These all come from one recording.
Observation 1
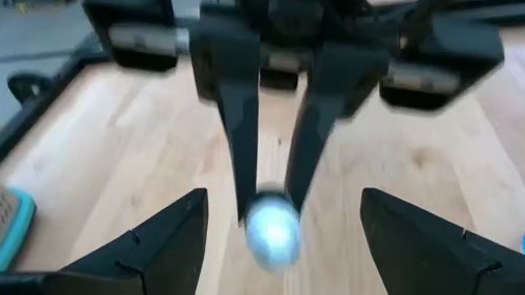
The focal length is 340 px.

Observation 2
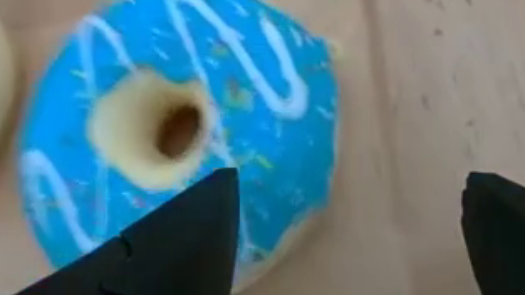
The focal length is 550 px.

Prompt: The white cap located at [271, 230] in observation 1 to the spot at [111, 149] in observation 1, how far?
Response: 327 mm

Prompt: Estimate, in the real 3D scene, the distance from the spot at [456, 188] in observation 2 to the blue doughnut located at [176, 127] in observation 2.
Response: 74 mm

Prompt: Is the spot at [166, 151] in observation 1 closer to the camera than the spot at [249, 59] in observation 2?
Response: no

